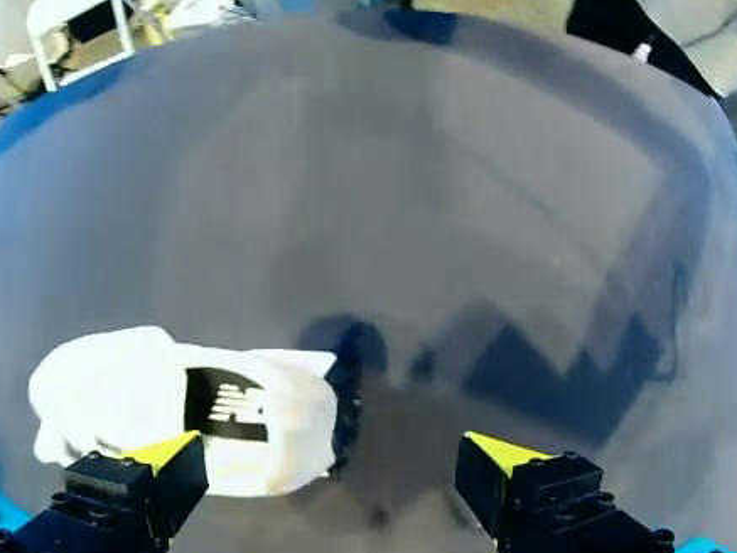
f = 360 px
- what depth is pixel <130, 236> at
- 11.2 in
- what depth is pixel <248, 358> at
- 7.1 in
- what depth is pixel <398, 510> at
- 9.1 in
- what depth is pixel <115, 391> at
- 6.9 in
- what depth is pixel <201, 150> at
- 12.0 in
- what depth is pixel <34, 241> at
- 11.4 in
